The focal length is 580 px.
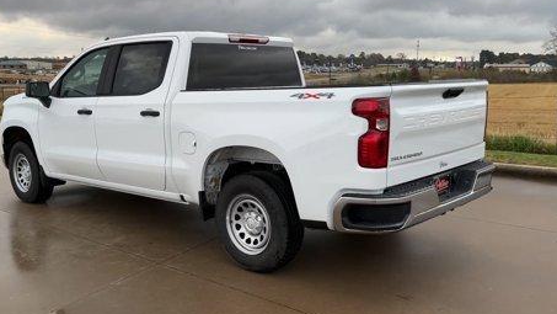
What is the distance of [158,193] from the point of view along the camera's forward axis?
5.39 meters

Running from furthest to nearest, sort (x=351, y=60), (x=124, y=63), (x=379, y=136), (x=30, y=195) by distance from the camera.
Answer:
1. (x=351, y=60)
2. (x=30, y=195)
3. (x=124, y=63)
4. (x=379, y=136)

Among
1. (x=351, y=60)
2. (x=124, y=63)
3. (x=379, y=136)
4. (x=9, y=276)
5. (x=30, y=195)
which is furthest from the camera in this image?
(x=351, y=60)

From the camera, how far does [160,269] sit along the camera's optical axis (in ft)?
15.7

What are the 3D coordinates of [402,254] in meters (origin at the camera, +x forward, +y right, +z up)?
(5.21, 1.11, -0.87)

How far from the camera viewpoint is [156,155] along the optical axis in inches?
206

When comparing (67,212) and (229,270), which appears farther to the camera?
(67,212)

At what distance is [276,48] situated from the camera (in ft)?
19.9

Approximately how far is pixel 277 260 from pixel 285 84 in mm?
2193

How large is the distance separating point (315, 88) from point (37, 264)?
284 centimetres

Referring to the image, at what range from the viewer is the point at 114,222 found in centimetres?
622

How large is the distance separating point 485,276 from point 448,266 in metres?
0.33

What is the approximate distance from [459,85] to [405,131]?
87cm

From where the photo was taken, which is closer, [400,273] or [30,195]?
[400,273]

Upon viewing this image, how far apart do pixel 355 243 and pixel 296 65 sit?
204 centimetres

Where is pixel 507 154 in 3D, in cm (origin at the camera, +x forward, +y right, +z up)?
(999, 386, 4)

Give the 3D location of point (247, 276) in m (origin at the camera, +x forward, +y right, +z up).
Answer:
(4.63, -0.25, -0.96)

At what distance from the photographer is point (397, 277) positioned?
4641 millimetres

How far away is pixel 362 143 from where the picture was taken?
387 centimetres

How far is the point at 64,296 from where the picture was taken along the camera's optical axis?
419cm

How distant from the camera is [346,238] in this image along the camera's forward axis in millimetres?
5704

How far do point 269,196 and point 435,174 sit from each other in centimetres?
129

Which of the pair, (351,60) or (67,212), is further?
(351,60)
